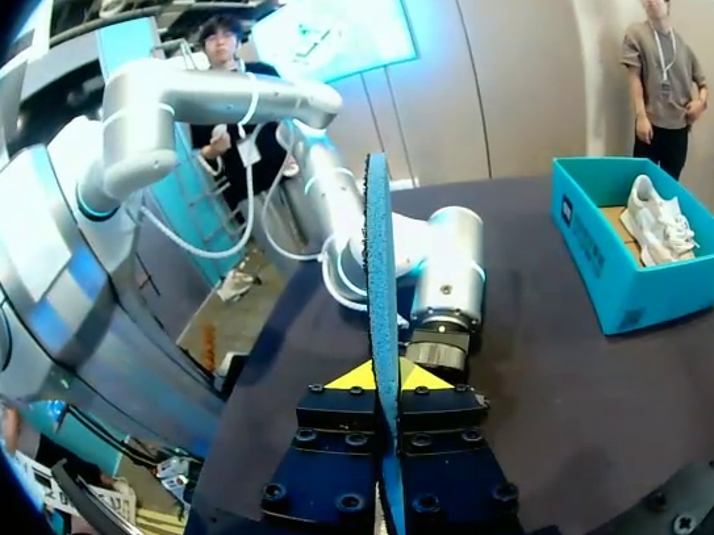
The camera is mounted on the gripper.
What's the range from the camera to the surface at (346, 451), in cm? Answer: About 6.6 cm.
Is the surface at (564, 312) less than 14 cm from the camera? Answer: No.
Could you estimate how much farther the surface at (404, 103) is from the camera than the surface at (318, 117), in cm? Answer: About 111.0 cm.
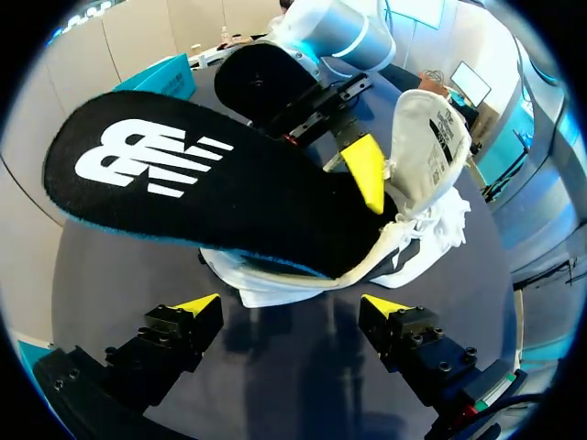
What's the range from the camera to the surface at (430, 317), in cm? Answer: About 6.2 cm.
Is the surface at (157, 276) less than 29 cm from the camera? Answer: Yes.
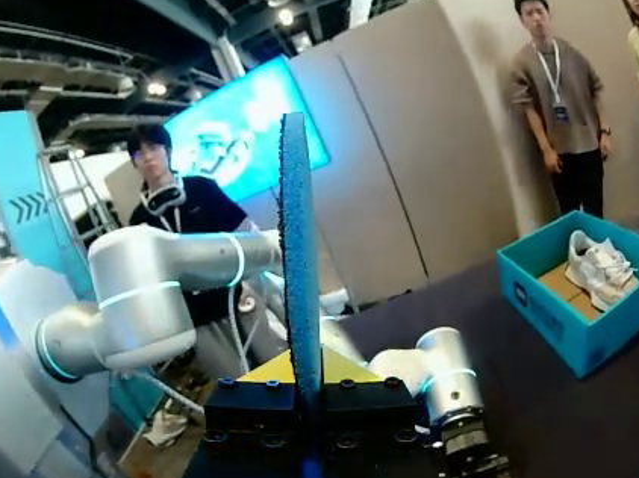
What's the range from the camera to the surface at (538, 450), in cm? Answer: About 34.4 cm.
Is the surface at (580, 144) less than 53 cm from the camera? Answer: No.
